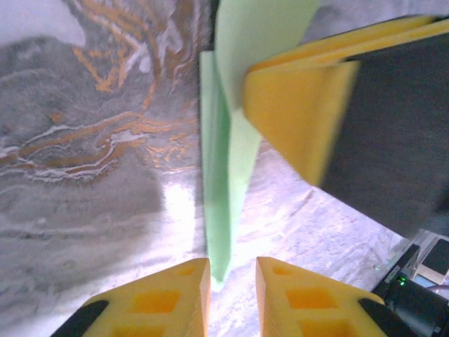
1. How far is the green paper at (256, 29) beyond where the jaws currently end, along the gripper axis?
0.044 m from the fingertips.
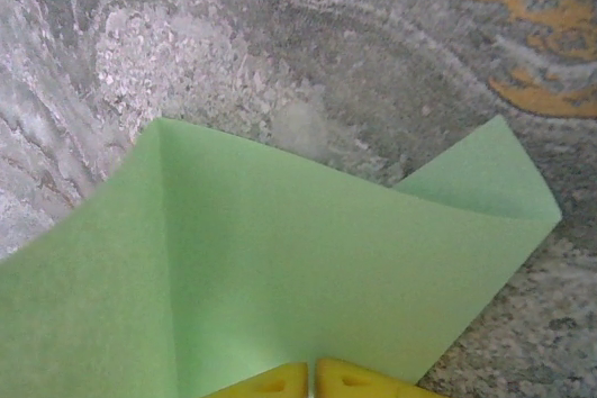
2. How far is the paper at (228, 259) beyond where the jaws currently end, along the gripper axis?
0.011 m from the fingertips.
